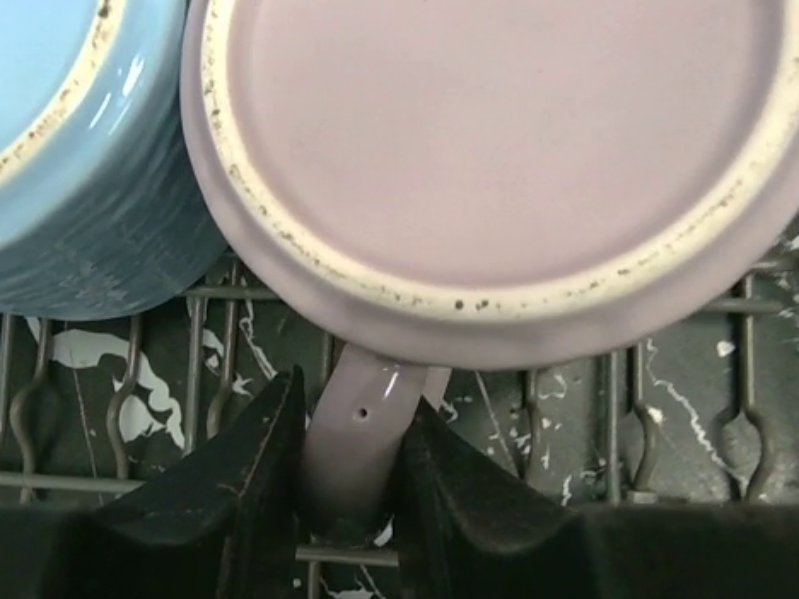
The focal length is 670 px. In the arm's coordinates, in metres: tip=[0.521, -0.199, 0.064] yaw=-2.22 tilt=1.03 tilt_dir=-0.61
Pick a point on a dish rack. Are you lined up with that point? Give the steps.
Dish rack: pixel (774, 398)
Spot straight below the gripper: (346, 395)
Offset right in the picture ≈ 0.114 m
Offset up in the picture ≈ 0.001 m
Picture right, in the arm's axes = (cos(yaw), sin(yaw)) = (cos(-2.22), sin(-2.22)) = (-0.605, -0.797)
Picture up, in the arm's axes = (-sin(yaw), cos(yaw)) = (0.797, -0.605)
Move = offset right · picture right + offset up · picture up = 0.114 · (-0.605, -0.797) + 0.001 · (0.797, -0.605) = (-0.068, -0.091) m
Target = tip + move = (0.521, -0.199) + (-0.068, -0.091) = (0.453, -0.290) m
Length of the move = √((-0.068)² + (-0.091)²) = 0.114 m
Lined up (within 0.02 m)? 0.114 ≥ 0.02, so no
